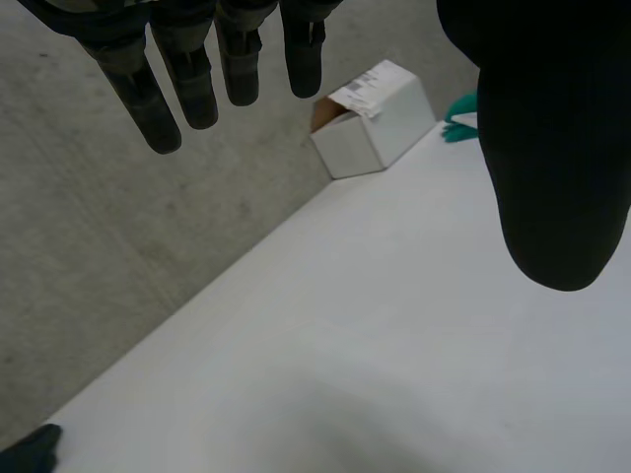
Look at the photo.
- how long the white cardboard box is, in inches?
= 9.8
- The white cardboard box: how wide, in inches?
= 7.0
- What's the distance to the white cardboard box from the camera position, in inches?
= 28.3
